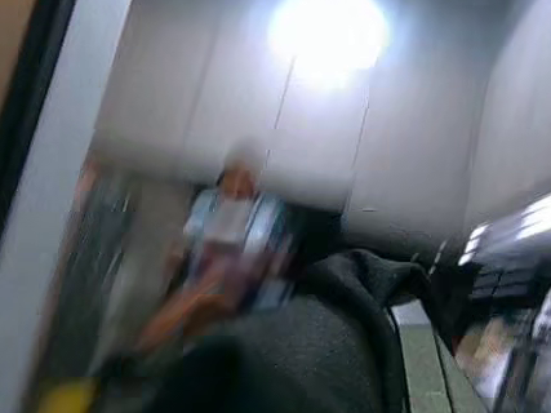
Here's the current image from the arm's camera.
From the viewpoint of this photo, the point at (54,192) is 1.109 m away.
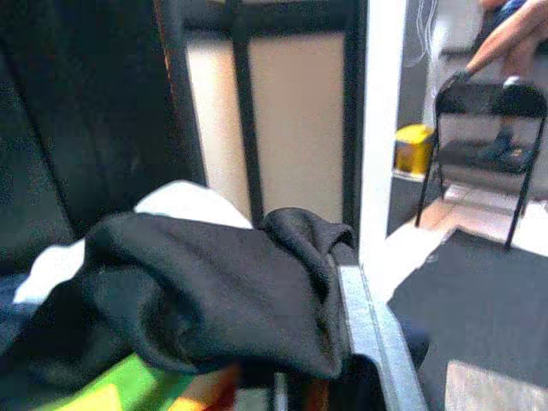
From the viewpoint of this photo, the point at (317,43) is 0.863 m away.
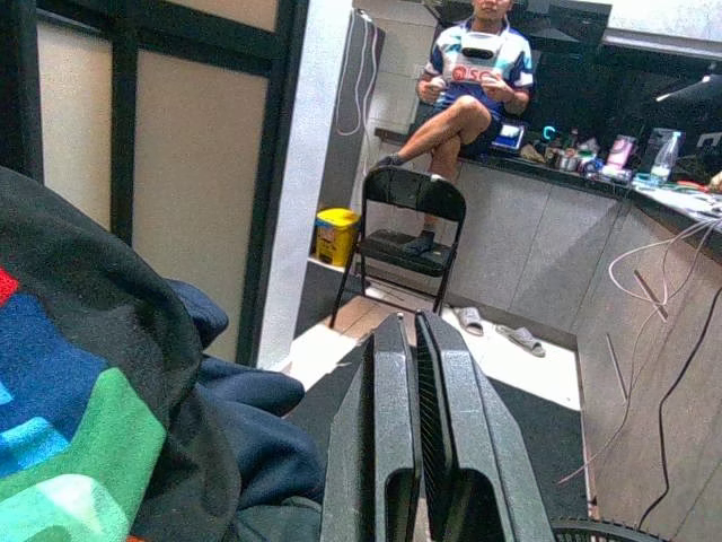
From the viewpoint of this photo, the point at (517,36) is 1.769 m away.
